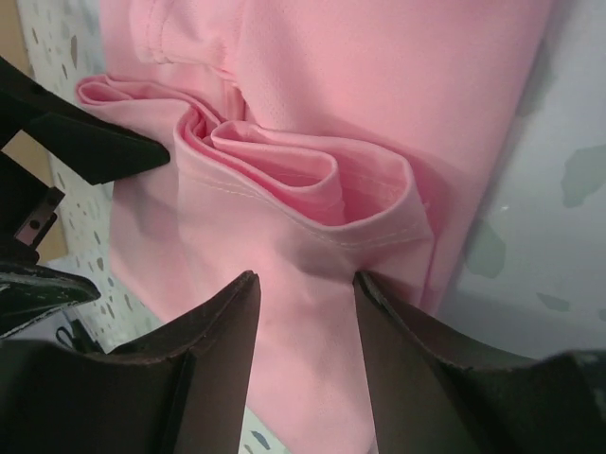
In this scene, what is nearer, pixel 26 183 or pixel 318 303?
pixel 318 303

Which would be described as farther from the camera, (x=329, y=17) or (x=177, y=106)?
(x=177, y=106)

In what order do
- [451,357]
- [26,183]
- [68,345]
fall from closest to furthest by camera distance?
[451,357] → [26,183] → [68,345]

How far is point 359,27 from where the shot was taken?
111 millimetres

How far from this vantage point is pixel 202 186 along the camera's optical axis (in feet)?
0.55

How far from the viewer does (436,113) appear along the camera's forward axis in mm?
107

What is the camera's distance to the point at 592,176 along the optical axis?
0.09 meters

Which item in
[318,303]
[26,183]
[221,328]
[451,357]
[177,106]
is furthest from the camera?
[26,183]

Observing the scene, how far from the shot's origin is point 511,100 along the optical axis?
0.10 m

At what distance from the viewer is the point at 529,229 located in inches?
4.19

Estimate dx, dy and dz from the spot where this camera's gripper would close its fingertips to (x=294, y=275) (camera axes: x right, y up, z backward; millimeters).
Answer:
(-6, -1, -11)

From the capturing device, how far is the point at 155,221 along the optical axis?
247 millimetres

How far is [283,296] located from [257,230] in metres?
0.03

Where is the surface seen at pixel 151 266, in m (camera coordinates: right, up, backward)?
(-0.111, -0.023, -0.259)

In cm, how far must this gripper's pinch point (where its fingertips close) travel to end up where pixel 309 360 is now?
4.8

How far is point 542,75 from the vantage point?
0.306 feet

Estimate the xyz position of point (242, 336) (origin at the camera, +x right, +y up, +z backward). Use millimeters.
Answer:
(-21, -31, -113)

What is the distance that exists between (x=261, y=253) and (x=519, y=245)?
10.4 centimetres

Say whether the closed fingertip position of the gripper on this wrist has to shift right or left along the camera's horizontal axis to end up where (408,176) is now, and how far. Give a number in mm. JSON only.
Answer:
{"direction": "right", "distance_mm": 31}

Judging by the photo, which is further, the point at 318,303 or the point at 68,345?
the point at 68,345

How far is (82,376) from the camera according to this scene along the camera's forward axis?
4.0 cm

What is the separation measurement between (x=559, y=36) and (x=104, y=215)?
368 mm

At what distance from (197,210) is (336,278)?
0.264 feet

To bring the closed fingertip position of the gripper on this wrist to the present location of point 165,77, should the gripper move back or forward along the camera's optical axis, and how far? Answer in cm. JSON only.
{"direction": "forward", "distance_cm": 4.3}

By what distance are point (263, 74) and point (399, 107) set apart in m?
0.05

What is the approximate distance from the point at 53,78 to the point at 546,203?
1.320 feet

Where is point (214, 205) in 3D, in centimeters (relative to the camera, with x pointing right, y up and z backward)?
(-4.5, 1.3, -17.3)
